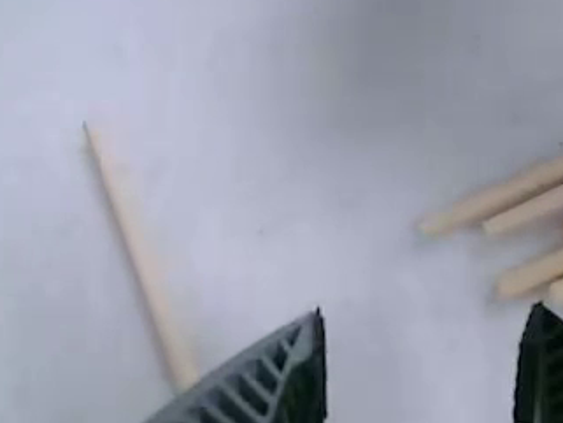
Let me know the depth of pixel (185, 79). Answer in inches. Around 9.4 inches.
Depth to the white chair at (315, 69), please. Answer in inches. I'd need a view that shows the white chair, and this one doesn't.
